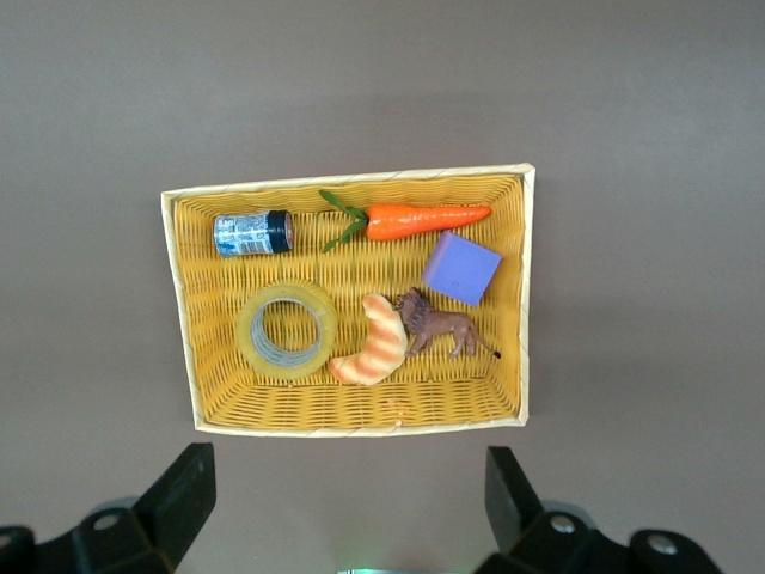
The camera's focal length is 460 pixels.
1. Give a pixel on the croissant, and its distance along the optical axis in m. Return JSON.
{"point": [372, 343], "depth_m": 0.546}
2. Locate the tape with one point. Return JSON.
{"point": [286, 333]}
